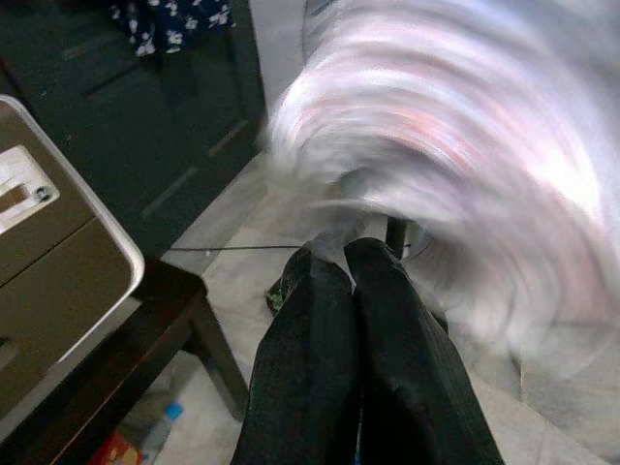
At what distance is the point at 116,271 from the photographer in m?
0.38

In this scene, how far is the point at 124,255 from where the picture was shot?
0.39m

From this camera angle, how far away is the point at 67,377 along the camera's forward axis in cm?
43.7

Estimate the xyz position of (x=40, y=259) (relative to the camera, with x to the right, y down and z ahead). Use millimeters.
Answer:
(-222, 23, 324)

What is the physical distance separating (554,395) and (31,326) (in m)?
0.89

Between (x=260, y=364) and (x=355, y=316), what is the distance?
0.70 inches

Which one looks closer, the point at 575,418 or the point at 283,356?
the point at 283,356

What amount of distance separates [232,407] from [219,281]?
0.37m

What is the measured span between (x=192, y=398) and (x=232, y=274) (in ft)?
1.08

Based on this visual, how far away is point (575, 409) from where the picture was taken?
2.514ft

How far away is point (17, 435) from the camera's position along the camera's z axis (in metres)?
0.40

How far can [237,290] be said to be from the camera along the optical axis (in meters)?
1.02

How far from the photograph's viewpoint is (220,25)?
3.371 feet

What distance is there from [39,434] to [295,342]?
46.8 cm

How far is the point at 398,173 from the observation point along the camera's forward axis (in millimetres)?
88

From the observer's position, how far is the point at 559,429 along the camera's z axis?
2.444 feet

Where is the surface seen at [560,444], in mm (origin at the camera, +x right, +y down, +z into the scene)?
(463, 394, 729)

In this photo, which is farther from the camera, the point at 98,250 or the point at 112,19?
the point at 112,19

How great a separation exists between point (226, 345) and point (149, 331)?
7.26 inches

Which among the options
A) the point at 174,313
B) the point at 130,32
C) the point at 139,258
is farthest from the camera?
the point at 130,32

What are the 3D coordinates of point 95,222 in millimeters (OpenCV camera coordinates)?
(-198, -8, 363)

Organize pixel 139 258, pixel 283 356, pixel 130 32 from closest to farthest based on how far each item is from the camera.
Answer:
pixel 283 356 → pixel 139 258 → pixel 130 32
